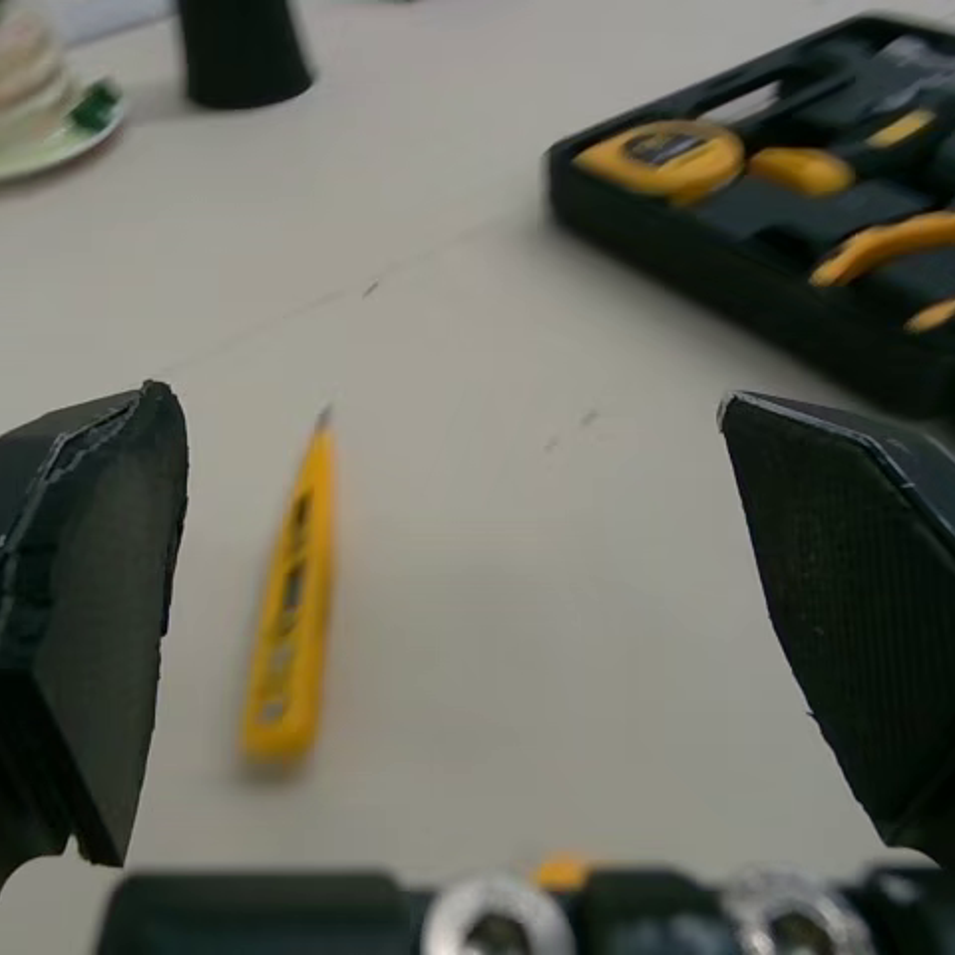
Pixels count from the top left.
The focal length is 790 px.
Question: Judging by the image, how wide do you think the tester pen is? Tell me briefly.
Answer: Looks like 2.0 cm.

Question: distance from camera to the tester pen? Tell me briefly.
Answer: That's 22.4 cm.

